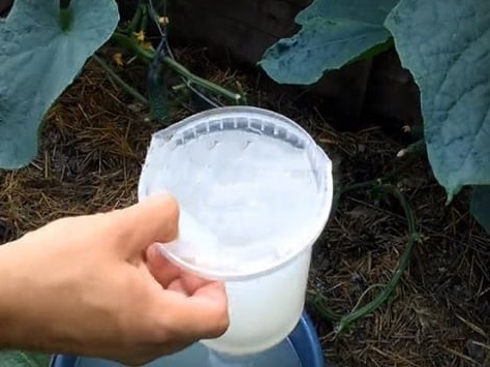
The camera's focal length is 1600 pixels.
depth check: the plant stem at 174,66 vs the translucent plastic container at 244,214, which is farther
(A) the plant stem
(B) the translucent plastic container
A
When you look at this picture and think about how far things are from the camera, which would you say is nearer, the green leaf at 36,60 or the point at 34,252?
(A) the green leaf at 36,60
(B) the point at 34,252
B
What's nearer the camera in this picture, the point at 374,179 or the point at 468,132?
(A) the point at 468,132
(B) the point at 374,179
A
How far away from the viewer does the point at 87,304 sit?
(A) 35 in
(B) 67 in
(C) 18 in
A
